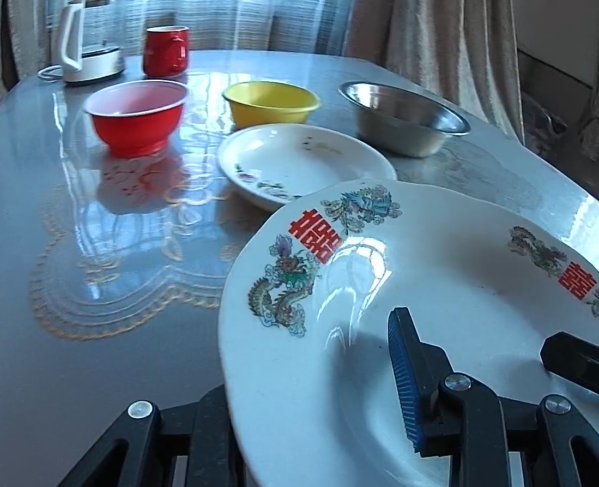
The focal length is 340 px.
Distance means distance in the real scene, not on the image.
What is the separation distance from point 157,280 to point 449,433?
7.05 inches

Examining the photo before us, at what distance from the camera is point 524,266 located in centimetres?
15.0

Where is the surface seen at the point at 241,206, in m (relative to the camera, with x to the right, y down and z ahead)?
(-0.046, -0.028, 0.257)

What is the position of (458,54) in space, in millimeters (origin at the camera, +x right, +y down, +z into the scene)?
(532, -658, 925)

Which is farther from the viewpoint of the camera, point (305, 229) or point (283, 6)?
point (283, 6)

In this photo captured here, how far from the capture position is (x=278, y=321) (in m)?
0.100

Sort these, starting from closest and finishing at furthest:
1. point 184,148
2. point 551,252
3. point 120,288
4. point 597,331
point 597,331, point 551,252, point 120,288, point 184,148

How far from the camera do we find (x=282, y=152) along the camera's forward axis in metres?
0.316

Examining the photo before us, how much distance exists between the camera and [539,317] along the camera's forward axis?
138 millimetres

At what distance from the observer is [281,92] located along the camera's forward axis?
0.399 metres

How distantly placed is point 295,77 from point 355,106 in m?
0.299

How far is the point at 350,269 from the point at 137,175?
0.226m

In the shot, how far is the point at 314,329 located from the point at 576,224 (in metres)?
0.431

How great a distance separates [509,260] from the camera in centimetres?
15.4

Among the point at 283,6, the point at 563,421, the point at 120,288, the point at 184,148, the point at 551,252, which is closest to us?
the point at 563,421

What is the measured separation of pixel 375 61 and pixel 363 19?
16.9cm

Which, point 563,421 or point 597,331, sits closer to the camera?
point 563,421

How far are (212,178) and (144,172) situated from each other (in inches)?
2.61

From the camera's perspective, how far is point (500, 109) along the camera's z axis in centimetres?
124.9

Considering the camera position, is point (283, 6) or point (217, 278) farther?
point (283, 6)

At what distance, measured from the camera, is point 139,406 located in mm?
71

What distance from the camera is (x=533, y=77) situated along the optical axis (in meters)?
1.713

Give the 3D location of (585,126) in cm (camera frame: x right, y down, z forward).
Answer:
(170.0, -70.4, 136.9)
